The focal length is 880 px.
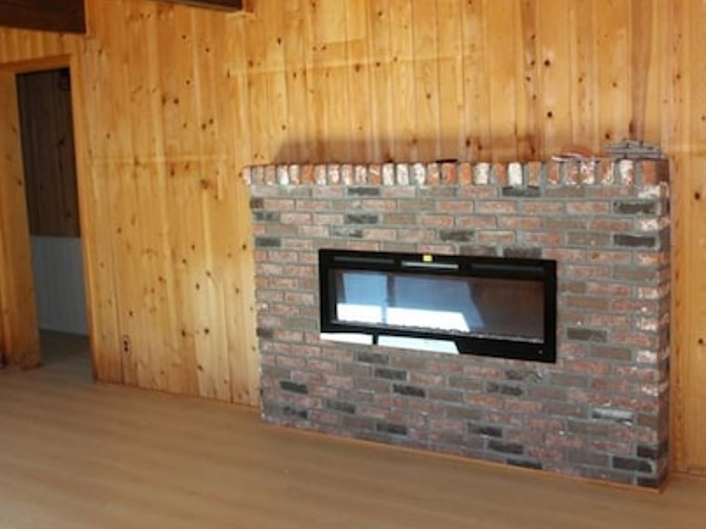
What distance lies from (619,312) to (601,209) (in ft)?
1.49

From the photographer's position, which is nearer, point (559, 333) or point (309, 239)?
point (559, 333)

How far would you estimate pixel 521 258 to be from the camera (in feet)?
13.0

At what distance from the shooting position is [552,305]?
3893 mm

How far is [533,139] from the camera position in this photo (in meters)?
4.07

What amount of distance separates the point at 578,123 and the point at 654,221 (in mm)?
615

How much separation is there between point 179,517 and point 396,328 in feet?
4.40

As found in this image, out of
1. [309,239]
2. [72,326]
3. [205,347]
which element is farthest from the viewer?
[72,326]

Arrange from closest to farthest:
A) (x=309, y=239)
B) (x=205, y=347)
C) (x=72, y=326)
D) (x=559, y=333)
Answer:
1. (x=559, y=333)
2. (x=309, y=239)
3. (x=205, y=347)
4. (x=72, y=326)

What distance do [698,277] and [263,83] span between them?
2.58 meters

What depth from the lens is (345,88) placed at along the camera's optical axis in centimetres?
464

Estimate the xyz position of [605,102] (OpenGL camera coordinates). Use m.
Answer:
(1.12, 0.72, -3.84)

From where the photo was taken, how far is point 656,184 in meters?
3.58

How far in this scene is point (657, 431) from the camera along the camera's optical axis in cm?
370

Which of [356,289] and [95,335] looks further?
[95,335]

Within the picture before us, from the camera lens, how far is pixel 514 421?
4.08 m

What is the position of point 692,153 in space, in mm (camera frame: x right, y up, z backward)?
(1451, 476, -3667)

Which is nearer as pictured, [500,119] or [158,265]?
[500,119]

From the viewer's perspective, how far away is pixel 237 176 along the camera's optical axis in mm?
5185

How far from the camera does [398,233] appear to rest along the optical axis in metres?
4.34

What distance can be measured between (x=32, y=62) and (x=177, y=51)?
1357mm

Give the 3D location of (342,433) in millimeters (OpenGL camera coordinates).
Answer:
(-53, -891, -4672)

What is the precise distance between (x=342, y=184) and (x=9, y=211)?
319 centimetres
